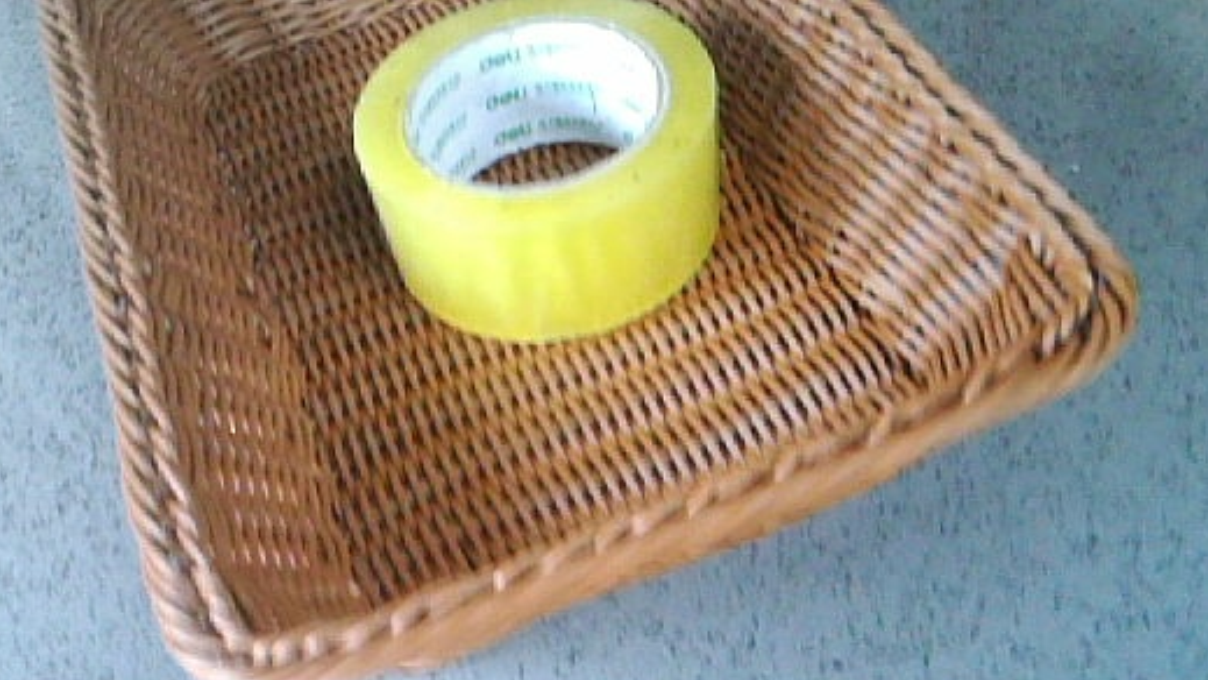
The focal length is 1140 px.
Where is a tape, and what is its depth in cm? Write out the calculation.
Position in the image: (557, 259)
Opposite edges: (361, 168), (718, 168)
Span in the image = 718 - 361 = 357 px
True span ≈ 10.6 cm
Depth = focal length · true span / span in the image = 1140 · 10.6 / 357 = 33.8 cm
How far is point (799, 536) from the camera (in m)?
0.322
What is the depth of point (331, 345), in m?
0.370
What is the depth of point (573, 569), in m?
0.247
